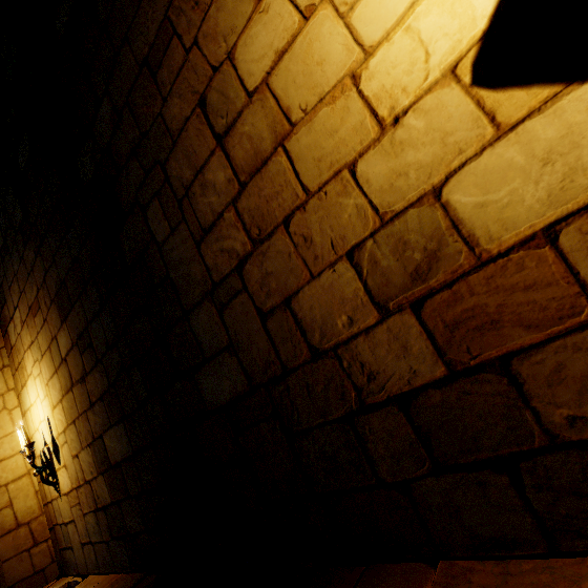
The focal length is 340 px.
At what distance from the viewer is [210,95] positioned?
198 cm

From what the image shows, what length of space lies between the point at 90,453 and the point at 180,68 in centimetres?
377

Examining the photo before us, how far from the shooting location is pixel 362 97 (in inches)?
56.6

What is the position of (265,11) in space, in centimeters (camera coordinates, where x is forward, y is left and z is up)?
(170, 15, 142)

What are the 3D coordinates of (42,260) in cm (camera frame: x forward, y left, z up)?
(391, 303, 39)

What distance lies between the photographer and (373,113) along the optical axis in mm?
1417

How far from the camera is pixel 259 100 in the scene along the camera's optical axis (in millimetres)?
1764

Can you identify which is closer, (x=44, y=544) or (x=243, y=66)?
(x=243, y=66)

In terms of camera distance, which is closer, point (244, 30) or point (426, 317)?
point (426, 317)

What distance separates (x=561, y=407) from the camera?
3.75 feet

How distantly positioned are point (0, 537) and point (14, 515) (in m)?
0.32

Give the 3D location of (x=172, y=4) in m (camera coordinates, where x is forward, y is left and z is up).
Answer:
(2.11, 0.77, 1.82)

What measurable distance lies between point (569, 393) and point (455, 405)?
1.16 feet

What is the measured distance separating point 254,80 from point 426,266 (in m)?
1.32

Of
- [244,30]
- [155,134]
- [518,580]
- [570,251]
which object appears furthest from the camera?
[155,134]

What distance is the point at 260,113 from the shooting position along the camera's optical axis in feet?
5.80

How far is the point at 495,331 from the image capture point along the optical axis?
123cm

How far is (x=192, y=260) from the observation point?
222cm

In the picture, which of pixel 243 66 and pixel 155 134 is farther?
pixel 155 134

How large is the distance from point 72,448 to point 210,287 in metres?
3.28

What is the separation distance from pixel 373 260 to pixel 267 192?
27.4 inches

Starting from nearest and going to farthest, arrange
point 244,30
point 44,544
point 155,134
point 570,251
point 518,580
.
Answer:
point 570,251 → point 518,580 → point 244,30 → point 155,134 → point 44,544

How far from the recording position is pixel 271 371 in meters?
1.88
